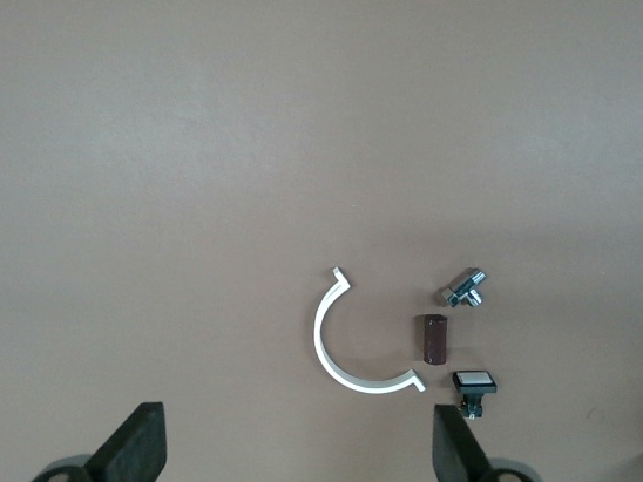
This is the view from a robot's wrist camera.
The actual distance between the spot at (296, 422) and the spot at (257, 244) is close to 0.255 meters.
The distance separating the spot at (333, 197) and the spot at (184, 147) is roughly 0.197 meters.
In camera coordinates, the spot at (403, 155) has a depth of 0.574 meters.
